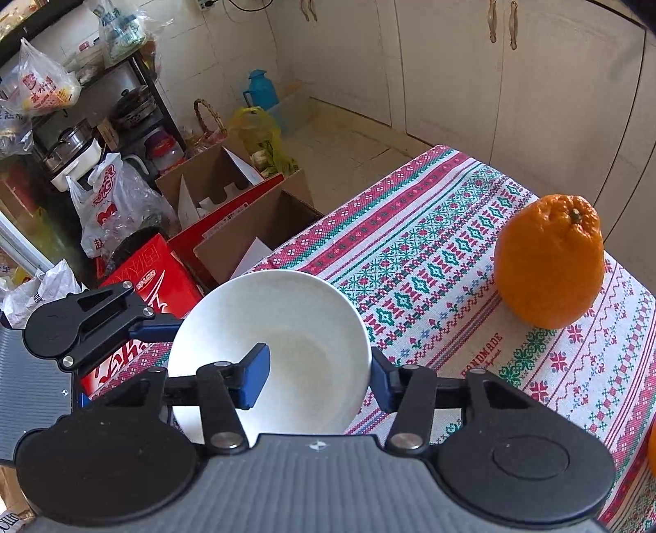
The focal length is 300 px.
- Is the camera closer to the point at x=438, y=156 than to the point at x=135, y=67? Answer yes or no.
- Yes
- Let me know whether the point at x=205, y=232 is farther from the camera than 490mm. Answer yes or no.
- Yes
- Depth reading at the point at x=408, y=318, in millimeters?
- 204mm
